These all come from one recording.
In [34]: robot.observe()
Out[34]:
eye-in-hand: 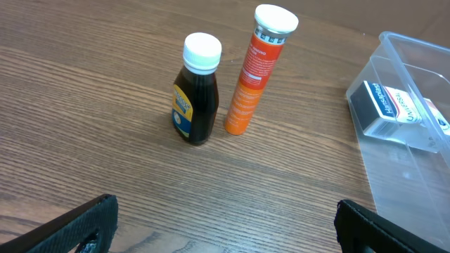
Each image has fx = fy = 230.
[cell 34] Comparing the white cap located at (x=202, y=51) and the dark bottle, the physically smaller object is the white cap.
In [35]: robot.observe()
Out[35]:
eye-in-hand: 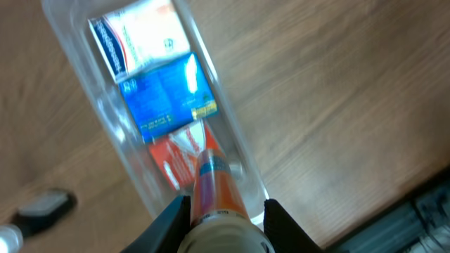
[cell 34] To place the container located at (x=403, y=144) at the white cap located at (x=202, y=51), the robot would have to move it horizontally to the left in the image.
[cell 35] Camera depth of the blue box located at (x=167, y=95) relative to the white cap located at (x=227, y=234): farther.
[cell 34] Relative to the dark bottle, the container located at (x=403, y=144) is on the right in the image.
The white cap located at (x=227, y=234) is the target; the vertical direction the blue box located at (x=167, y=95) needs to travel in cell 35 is down.
